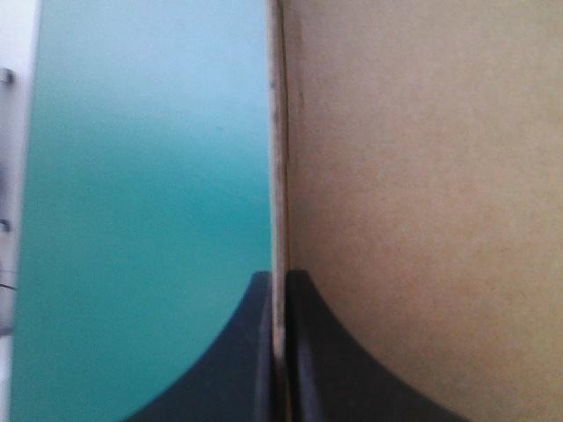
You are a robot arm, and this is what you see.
Taking depth into account, the point at (244, 37) and the point at (191, 192) are 0.10 metres apart.
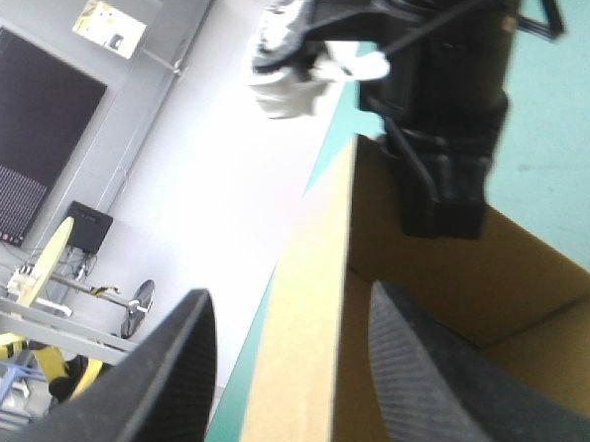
Taking depth into account, the point at (237, 263) and the point at (129, 157) are 2.46 metres apart.
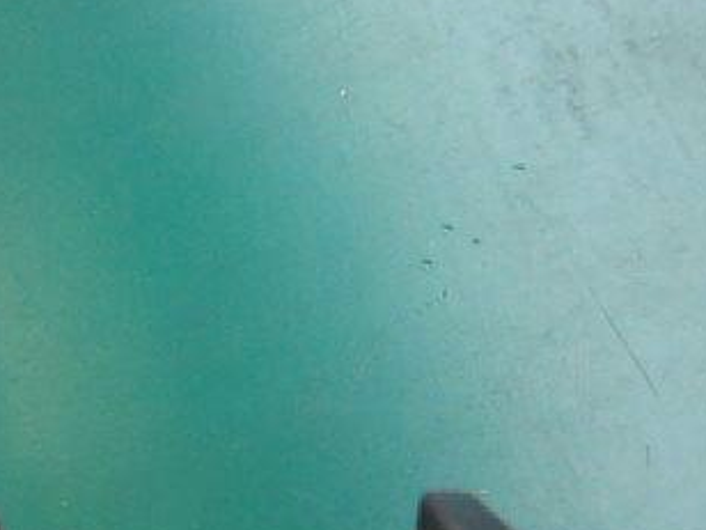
Taking depth into account, the point at (14, 448) and the point at (46, 177) are 0.11 metres apart.
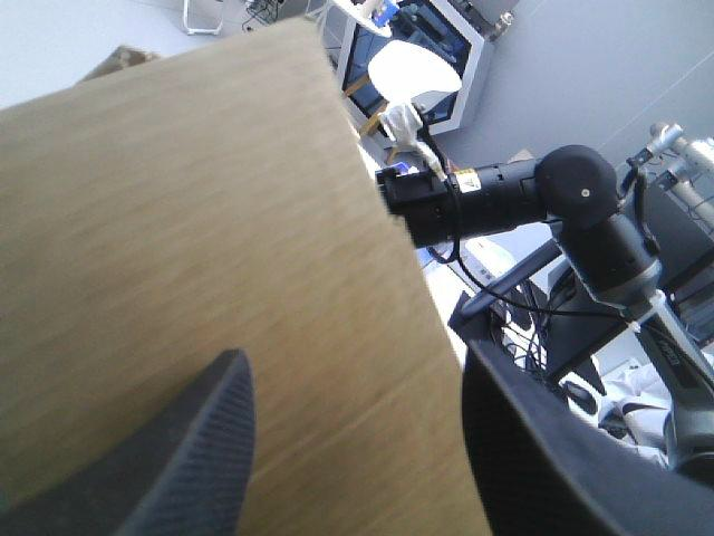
Taking depth into account, the point at (599, 139) and the point at (657, 51) are 0.55 metres apart.
